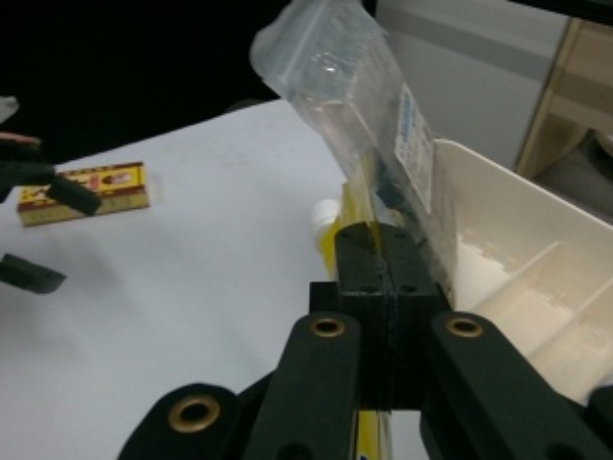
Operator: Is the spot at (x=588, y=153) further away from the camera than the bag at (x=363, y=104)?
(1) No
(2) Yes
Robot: 2
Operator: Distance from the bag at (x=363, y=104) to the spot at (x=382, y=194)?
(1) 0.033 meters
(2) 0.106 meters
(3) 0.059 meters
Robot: 3
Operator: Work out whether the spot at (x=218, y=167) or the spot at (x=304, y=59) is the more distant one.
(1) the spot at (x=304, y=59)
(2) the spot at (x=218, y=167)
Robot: 2
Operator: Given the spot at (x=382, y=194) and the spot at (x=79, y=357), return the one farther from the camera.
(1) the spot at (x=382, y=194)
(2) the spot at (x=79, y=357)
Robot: 2
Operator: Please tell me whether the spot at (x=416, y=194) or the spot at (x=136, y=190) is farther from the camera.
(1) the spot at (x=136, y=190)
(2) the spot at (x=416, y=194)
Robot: 1
